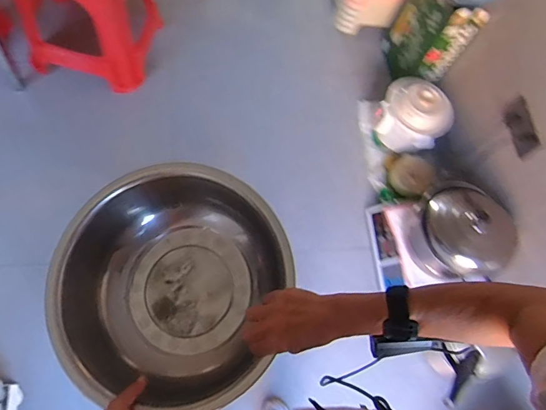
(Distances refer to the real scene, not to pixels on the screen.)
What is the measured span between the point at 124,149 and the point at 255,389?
3.904 ft

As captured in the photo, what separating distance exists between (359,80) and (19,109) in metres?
1.315

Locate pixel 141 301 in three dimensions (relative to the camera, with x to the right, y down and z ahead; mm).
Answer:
(-196, 144, 651)

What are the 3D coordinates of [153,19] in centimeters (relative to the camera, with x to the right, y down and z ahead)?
(-43.3, -67.4, 159.2)

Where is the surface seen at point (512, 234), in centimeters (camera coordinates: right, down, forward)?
(71.1, 8.6, 129.7)

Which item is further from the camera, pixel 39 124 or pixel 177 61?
pixel 177 61

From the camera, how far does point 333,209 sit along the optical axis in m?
1.589

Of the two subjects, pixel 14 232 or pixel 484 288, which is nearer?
pixel 484 288

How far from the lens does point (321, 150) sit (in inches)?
66.83

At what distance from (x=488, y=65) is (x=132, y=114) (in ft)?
4.615

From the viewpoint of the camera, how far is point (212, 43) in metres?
2.081

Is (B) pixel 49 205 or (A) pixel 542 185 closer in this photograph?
(A) pixel 542 185

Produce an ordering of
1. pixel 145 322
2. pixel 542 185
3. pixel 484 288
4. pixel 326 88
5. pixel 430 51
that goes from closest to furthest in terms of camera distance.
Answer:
pixel 484 288
pixel 145 322
pixel 542 185
pixel 430 51
pixel 326 88

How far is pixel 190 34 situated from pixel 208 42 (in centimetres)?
12.8

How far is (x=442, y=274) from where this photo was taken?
4.280 feet

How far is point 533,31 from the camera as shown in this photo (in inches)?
46.47

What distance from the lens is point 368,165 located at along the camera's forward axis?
1.571 metres

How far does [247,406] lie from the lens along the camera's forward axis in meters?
1.237

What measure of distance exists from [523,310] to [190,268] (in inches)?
17.11

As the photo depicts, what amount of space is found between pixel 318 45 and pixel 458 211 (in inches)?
39.01

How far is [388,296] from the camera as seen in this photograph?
1.620 ft

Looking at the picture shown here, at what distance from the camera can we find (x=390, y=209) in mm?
1436

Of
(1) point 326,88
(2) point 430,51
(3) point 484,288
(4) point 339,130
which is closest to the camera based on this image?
(3) point 484,288
